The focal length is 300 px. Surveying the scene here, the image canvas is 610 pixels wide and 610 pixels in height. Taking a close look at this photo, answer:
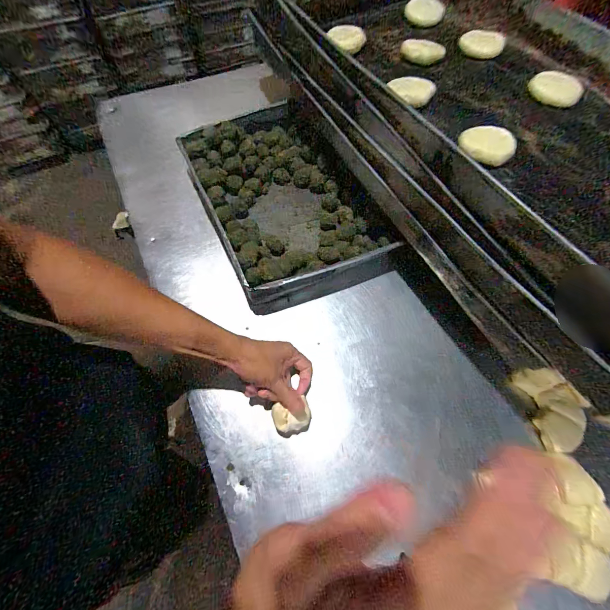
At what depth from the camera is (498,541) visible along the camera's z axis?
1.329ft

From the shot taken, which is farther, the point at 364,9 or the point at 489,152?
the point at 364,9

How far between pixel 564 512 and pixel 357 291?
40.5 centimetres

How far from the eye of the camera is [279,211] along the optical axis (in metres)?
0.592

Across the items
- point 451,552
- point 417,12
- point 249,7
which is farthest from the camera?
point 417,12

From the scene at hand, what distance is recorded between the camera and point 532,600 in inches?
14.55

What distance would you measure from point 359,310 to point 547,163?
329 millimetres

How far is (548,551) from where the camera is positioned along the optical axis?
385 millimetres

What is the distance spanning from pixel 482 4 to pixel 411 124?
0.434 m

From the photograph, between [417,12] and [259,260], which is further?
[417,12]

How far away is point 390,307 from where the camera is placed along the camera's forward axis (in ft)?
1.716

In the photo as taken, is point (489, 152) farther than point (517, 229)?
Yes

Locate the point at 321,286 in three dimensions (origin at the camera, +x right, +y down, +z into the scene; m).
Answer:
(0.029, -0.031, 0.530)

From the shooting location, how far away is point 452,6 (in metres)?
0.573

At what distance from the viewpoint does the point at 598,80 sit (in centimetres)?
45.4

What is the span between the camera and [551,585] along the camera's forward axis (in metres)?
0.372

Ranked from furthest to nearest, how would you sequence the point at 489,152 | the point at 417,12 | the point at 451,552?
1. the point at 417,12
2. the point at 451,552
3. the point at 489,152

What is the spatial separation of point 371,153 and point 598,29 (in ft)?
1.306

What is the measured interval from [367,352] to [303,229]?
25.5cm

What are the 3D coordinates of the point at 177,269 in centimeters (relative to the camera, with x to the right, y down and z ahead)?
(-22.6, -6.2, 53.9)

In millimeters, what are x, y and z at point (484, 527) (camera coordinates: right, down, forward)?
(245, 304, 416)

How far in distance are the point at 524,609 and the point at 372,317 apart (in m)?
0.402

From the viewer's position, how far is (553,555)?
0.382m
